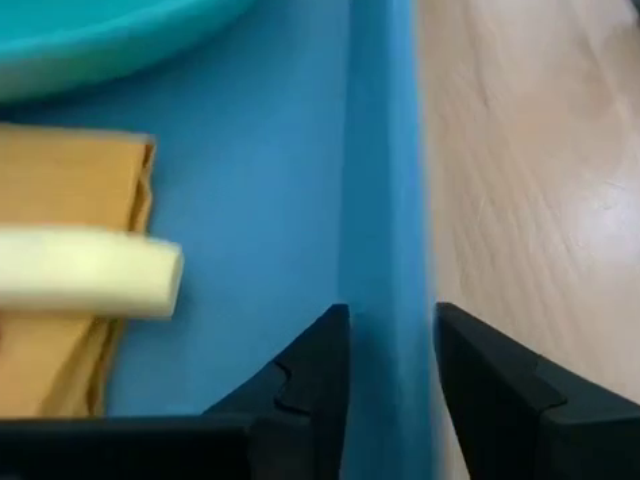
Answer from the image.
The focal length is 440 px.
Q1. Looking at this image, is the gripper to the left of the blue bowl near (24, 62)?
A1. no

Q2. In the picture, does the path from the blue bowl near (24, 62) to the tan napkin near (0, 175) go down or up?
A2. down

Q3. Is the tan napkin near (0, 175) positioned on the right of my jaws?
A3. no

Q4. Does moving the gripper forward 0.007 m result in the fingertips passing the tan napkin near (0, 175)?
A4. no

